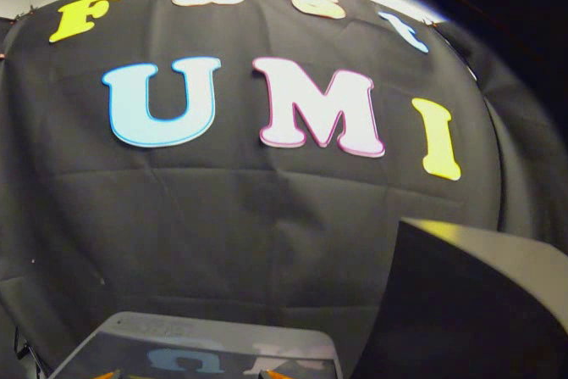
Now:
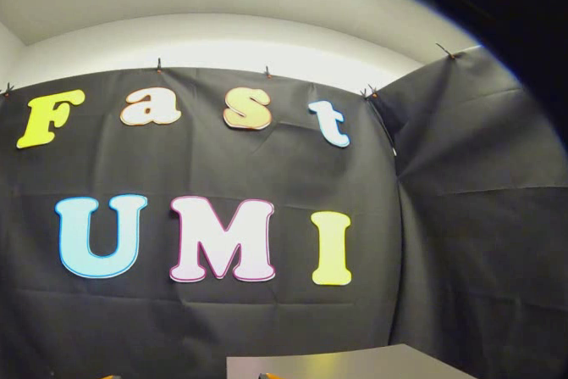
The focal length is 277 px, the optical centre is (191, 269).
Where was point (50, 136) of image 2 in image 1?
[89, 25]
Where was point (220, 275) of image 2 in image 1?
[323, 142]
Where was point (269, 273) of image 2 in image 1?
[379, 149]
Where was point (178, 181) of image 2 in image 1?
[255, 48]
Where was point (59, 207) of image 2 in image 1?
[108, 77]
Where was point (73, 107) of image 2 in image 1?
[112, 2]
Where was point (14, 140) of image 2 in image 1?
[46, 38]
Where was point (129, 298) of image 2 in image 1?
[207, 168]
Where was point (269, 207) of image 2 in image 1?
[368, 81]
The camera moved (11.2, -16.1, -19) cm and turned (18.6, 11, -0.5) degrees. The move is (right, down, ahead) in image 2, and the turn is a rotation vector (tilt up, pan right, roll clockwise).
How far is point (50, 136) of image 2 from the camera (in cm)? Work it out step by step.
Match in image 1: (89, 25)
Lens distortion: too large to triangulate
Depth by eye ≈ 90.2 cm
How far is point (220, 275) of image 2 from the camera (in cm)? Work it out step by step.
Match in image 1: (323, 142)
Lens distortion: too large to triangulate
Depth by eye ≈ 90.1 cm
